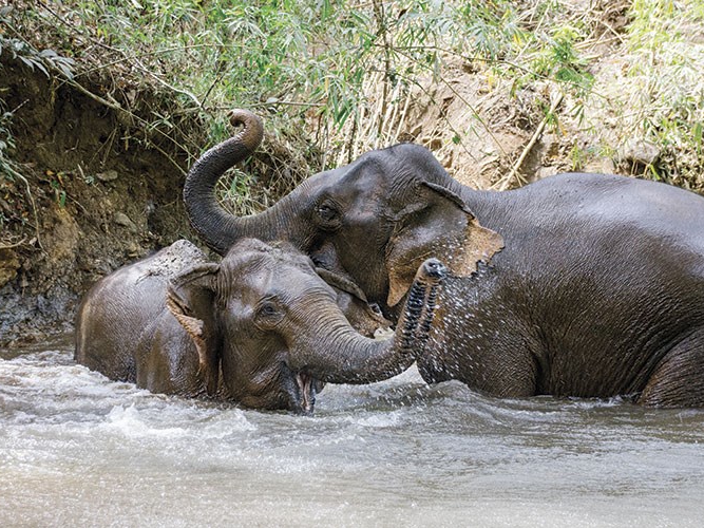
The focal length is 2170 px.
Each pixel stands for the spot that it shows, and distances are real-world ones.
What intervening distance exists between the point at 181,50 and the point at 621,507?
13248mm

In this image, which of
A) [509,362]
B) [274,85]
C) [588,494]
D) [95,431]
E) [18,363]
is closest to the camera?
[588,494]

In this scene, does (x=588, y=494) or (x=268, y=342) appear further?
(x=268, y=342)

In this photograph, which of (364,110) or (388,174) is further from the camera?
(364,110)

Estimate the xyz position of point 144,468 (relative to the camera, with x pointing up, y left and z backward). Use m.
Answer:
(-0.78, 0.79, -8.24)

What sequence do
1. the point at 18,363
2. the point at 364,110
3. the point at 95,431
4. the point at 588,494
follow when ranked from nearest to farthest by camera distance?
the point at 588,494 → the point at 95,431 → the point at 18,363 → the point at 364,110

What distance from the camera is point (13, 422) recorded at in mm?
10402

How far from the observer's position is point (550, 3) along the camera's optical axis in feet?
79.4

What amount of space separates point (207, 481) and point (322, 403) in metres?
4.11

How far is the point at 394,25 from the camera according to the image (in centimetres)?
1967

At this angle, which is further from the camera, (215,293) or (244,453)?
(215,293)

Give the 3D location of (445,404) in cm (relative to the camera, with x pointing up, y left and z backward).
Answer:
(-75, -50, -1152)

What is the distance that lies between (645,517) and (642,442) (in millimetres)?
2783

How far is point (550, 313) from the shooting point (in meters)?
12.3

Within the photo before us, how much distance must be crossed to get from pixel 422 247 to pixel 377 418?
1937 millimetres

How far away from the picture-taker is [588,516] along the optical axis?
22.6 feet

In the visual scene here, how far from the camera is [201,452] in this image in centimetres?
888

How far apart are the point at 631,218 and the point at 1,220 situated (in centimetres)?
769

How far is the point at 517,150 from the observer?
27.1m

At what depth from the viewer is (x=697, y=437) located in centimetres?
994

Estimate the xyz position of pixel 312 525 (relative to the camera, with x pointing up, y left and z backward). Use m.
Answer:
(-0.80, 0.12, -6.66)

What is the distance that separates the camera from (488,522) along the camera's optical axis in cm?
680

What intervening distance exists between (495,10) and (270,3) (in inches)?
282
